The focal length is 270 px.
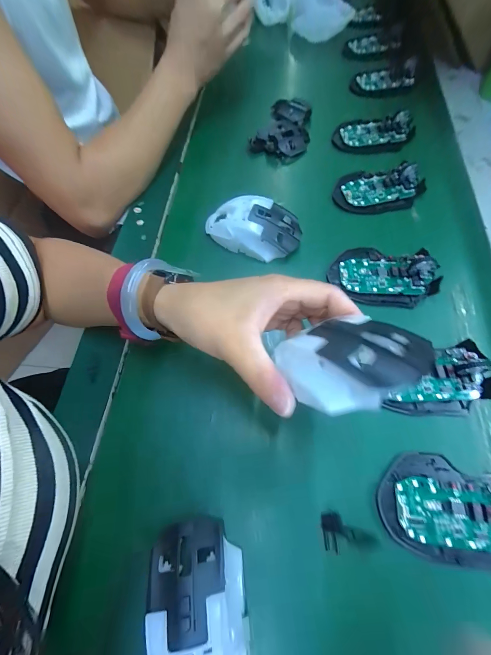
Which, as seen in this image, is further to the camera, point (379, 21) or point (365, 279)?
point (379, 21)

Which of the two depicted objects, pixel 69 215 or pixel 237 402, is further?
pixel 69 215

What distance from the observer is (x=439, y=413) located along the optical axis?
0.837ft

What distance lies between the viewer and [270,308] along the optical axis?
0.590 ft

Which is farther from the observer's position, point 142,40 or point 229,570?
point 142,40

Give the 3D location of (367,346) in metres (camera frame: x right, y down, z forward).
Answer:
(0.063, 0.010, 0.141)

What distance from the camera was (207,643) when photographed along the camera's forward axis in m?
0.173

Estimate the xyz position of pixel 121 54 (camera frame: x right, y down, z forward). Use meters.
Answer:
(-0.262, -0.576, 0.579)

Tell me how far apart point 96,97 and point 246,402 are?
0.556 meters

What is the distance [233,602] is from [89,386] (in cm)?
21.9

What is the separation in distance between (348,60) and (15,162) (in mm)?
586

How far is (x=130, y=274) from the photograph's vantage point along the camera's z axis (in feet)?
0.726

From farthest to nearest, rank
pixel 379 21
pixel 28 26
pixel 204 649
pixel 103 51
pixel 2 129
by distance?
pixel 103 51, pixel 379 21, pixel 28 26, pixel 2 129, pixel 204 649

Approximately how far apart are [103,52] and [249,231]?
678mm

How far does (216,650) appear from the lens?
6.83 inches

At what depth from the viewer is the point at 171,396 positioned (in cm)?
30.0

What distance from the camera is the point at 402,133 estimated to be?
1.317 ft

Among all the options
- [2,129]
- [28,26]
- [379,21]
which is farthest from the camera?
[379,21]

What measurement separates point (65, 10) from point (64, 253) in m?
0.407

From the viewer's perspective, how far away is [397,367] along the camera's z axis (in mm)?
129

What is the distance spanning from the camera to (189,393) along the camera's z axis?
0.987ft

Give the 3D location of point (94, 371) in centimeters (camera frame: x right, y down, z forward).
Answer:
(-15.7, 4.6, 28.4)

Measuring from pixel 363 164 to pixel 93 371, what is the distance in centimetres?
45.3
